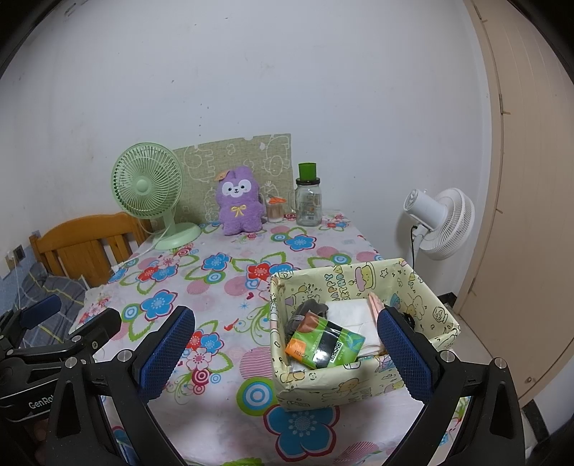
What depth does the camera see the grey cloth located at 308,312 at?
23.9 cm.

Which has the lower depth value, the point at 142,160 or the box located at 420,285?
The box located at 420,285.

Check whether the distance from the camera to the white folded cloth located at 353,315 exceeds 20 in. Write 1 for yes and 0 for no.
0

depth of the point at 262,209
66.7 cm.

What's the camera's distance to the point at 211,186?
71.9 cm.

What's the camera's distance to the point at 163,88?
52.7 cm.

